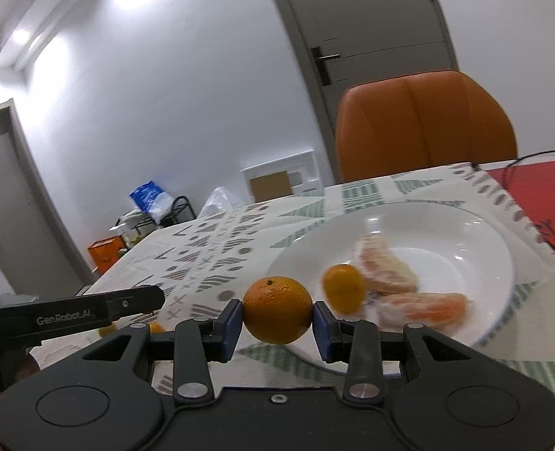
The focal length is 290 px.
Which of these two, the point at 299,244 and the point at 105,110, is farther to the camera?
the point at 105,110

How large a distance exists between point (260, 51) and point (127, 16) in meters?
1.023

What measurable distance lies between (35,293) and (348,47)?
116.27 inches

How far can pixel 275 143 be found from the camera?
1.671m

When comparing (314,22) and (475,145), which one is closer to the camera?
(475,145)

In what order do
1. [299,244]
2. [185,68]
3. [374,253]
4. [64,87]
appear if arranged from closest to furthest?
[374,253] < [299,244] < [185,68] < [64,87]

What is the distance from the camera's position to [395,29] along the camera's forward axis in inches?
47.67

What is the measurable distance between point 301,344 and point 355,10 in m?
1.655

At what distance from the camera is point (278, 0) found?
126.0 centimetres

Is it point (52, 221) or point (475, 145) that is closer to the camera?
point (475, 145)

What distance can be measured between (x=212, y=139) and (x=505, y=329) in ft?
5.888

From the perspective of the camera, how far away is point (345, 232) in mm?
295

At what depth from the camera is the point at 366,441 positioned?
40 millimetres

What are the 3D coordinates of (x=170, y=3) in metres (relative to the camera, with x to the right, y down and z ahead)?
(-0.670, -1.399, 1.344)

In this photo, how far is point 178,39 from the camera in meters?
1.460

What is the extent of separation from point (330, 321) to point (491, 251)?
17.0 cm

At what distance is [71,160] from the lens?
2.038 m

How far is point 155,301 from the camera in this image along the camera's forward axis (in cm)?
16.5

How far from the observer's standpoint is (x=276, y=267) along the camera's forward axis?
0.853 ft

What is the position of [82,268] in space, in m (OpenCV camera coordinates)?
(-1.845, 0.386, 2.296)

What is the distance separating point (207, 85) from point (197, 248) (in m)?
1.459

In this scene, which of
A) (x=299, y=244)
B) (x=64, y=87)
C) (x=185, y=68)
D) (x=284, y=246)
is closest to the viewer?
(x=299, y=244)

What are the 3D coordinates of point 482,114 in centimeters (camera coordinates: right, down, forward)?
(49.8, -27.8, 54.8)
